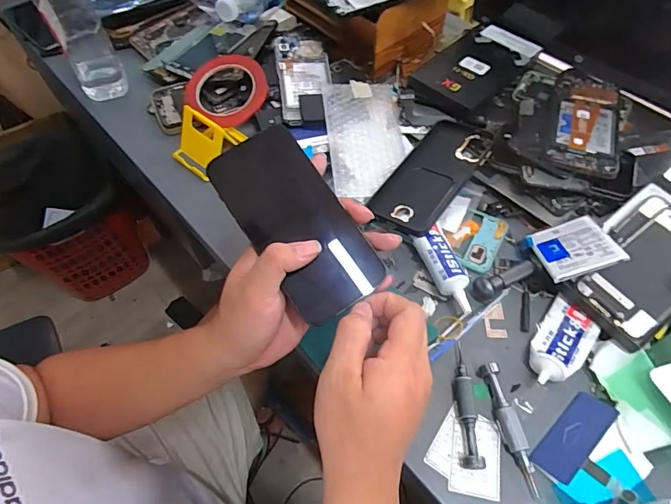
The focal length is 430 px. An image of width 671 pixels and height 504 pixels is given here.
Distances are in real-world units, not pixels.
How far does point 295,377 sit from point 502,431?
0.55 meters

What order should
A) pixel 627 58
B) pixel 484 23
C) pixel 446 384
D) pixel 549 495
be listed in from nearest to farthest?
pixel 549 495
pixel 446 384
pixel 627 58
pixel 484 23

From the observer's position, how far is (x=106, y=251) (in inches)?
44.81

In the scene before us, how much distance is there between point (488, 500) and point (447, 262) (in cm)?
20.5

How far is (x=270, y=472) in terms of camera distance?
3.424 ft

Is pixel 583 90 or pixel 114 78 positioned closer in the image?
pixel 583 90

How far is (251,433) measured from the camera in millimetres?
673

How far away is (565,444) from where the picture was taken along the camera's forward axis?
1.181 feet

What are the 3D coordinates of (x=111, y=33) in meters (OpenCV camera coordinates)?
(-0.356, -0.347, 0.687)

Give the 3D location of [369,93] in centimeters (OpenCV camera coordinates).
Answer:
(4.5, -20.8, 56.8)

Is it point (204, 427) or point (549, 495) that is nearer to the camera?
point (549, 495)

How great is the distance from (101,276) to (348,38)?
0.94 meters

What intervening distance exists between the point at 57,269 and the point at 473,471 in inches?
43.30

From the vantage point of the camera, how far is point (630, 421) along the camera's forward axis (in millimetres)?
361

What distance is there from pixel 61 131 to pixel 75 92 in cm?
72.1

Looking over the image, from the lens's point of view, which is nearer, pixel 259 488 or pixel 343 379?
pixel 343 379

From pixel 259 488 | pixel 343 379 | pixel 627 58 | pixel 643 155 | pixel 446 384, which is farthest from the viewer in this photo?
pixel 259 488

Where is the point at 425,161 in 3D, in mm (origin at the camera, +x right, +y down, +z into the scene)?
(106, -106, 510)

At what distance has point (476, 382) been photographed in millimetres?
398

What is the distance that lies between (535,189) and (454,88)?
171 mm

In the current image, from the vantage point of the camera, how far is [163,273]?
1.33m

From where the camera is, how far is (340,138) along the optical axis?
0.53 metres

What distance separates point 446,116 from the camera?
54.2 centimetres
